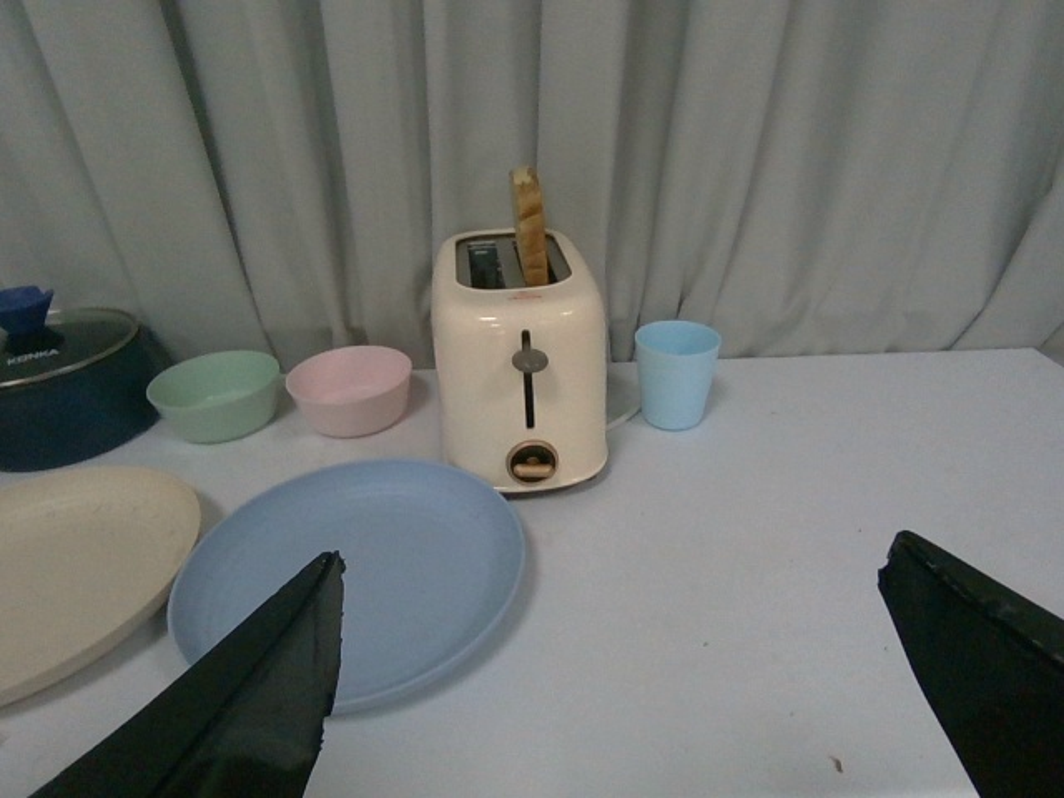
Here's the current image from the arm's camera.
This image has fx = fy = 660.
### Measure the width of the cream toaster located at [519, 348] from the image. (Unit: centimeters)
Roughly 12.7 cm.

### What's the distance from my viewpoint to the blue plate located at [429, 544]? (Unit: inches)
19.3 in.

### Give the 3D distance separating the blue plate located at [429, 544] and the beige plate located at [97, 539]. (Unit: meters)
~0.254 m

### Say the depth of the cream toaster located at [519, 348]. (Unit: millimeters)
The cream toaster located at [519, 348] sits about 464 mm away.

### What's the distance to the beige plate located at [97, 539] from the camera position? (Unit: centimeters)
Somewhere near 49.7 cm.

